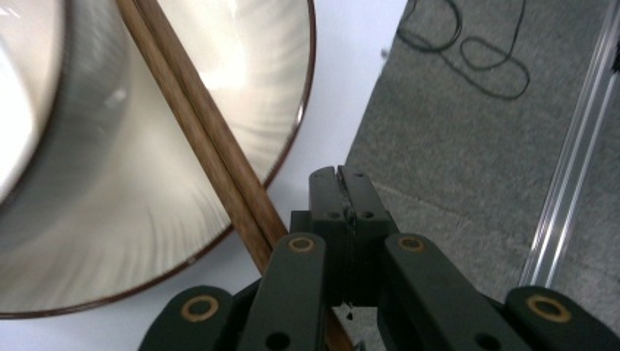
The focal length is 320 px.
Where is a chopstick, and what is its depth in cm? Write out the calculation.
Position in the image: (240, 190)
Opposite edges: (187, 138), (223, 118)
Apparent size = √((223 − 187)² + (138 − 118)²) = 41 px
Real size ≈ 1.1 cm
Depth = focal length × real size ÷ apparent size = 320 × 1.1 ÷ 41 = 8.6 cm
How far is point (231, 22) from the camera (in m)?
0.130
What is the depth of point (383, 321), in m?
0.073
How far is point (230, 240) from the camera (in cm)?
13.3
